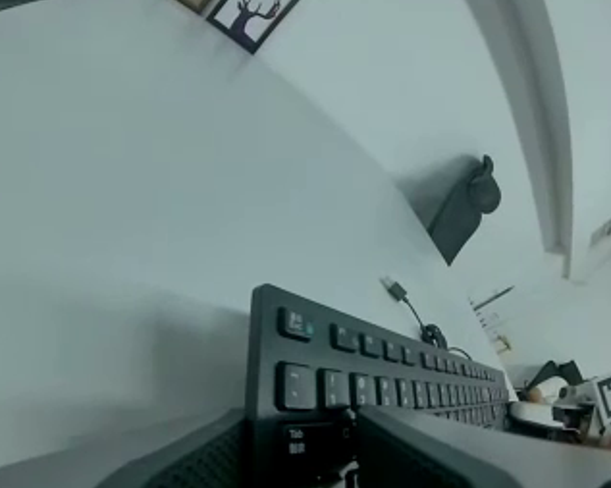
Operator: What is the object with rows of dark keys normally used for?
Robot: It is normally used for typing text and commands into a computer.
Operator: The surface at column 532, row 334 is further than the keyboard at column 369, row 369 by how much (cm)?
Robot: 198.7
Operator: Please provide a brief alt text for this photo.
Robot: Gripper at a dark keyboard on a white surface
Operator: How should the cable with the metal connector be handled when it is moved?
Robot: It should be held by the connector housing, without pulling or sharply bending the cord.
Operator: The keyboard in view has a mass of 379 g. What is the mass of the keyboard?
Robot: 379 g
Operator: Tell me the distance from the viewpoint to the surface at column 559, row 301. Report lengths in cm.
Robot: 205.4
